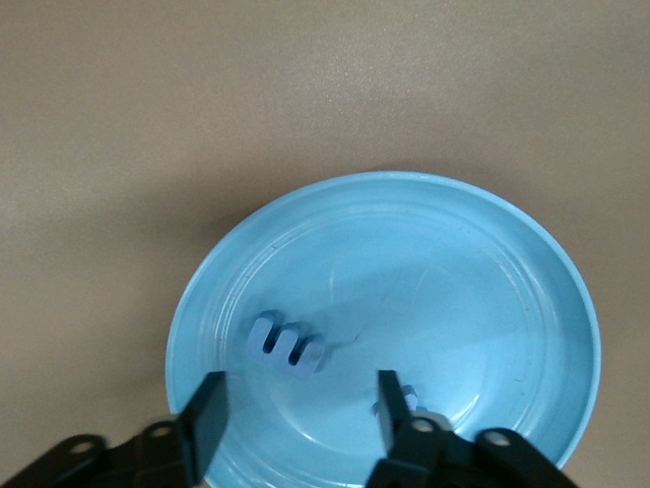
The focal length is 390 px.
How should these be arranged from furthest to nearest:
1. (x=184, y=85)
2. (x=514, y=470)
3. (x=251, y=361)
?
(x=251, y=361)
(x=184, y=85)
(x=514, y=470)

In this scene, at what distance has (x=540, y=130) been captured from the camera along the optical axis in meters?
0.17

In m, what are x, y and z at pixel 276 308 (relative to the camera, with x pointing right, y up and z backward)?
(-0.025, -0.031, -0.192)

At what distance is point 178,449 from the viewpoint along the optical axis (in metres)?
0.10

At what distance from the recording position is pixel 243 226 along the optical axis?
0.16 metres

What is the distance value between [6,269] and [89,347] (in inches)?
2.12

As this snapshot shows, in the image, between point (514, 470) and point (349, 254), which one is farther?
point (349, 254)

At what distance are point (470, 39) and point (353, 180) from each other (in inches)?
3.15

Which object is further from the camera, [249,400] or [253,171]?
[249,400]

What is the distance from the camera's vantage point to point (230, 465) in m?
0.20

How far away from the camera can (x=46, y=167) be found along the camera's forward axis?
178 millimetres

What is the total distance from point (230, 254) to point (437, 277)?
0.317 ft

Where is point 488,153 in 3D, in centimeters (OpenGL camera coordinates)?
(7.3, 4.2, -17.7)

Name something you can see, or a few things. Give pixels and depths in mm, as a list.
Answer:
- blue plate [528,254]: 173 mm
- blue letter [287,346]: 189 mm

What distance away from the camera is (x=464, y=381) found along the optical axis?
20.1cm

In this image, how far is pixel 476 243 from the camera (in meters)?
0.18

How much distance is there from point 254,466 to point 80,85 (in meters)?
0.20

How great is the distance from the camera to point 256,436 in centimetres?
20.4
